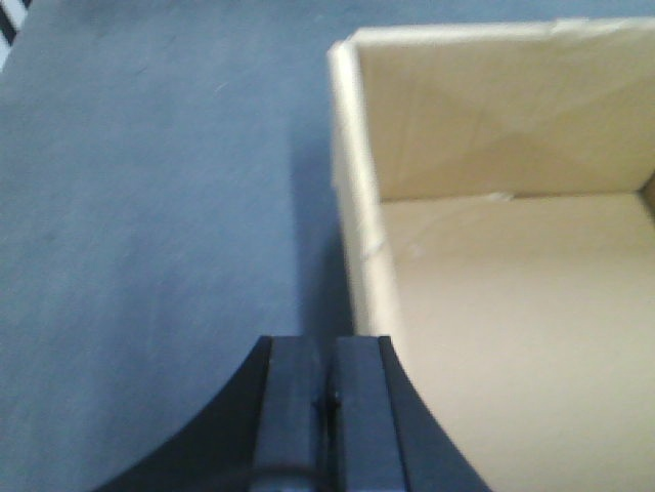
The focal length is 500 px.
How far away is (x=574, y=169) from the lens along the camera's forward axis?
0.468 m

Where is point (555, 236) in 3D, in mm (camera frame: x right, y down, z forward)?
(222, 12, 471)

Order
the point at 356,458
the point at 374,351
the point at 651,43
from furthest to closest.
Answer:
the point at 651,43, the point at 374,351, the point at 356,458

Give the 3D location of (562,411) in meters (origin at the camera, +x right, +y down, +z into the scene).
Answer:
(0.183, 0.140, 0.379)

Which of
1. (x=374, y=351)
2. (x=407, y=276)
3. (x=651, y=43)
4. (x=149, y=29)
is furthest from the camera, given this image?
(x=149, y=29)

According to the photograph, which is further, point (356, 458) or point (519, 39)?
point (519, 39)

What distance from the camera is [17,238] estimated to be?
488mm

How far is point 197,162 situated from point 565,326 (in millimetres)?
387

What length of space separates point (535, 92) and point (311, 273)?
0.788ft

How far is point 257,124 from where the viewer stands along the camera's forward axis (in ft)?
1.901

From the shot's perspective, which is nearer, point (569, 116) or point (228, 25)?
point (569, 116)

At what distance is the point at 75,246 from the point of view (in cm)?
48.6

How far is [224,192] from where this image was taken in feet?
1.714

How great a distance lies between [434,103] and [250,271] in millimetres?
219

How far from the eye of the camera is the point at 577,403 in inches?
15.00

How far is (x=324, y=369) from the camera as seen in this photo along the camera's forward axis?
0.096 meters

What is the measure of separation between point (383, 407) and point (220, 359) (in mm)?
361

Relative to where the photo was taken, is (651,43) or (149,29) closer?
(651,43)

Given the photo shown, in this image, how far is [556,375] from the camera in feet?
1.297

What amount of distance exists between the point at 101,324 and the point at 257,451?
41.2 cm

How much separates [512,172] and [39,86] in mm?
550

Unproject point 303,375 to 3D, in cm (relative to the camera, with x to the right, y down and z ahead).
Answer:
(-0.2, 2.7, 9.1)

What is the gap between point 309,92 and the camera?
2.008ft
